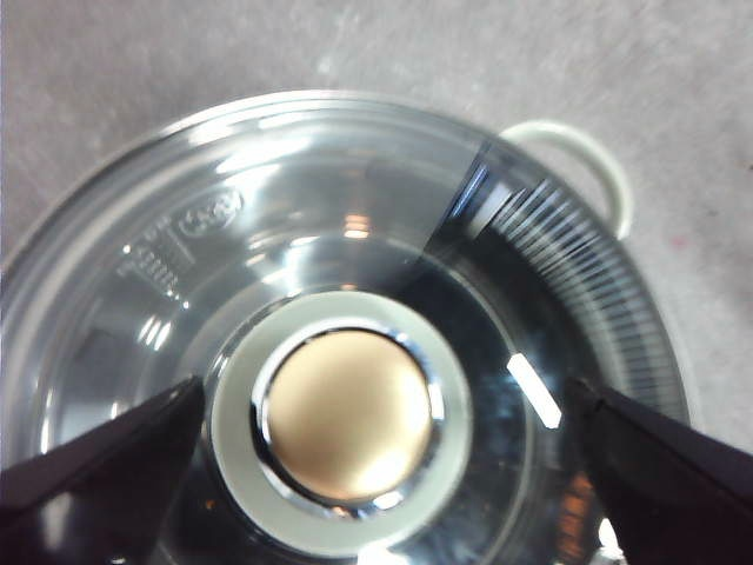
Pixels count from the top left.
Q1. What's the distance from my viewpoint to the knob at (341, 418)? No need to be exact.
A1. The knob at (341, 418) lies at roughly 129 mm from the camera.

Q2. How wide should I open the fingers to get around the knob at (341, 418)? No need to be exact.
A2. A grasp on the knob at (341, 418) requires a jaw opening of about 40 mm.

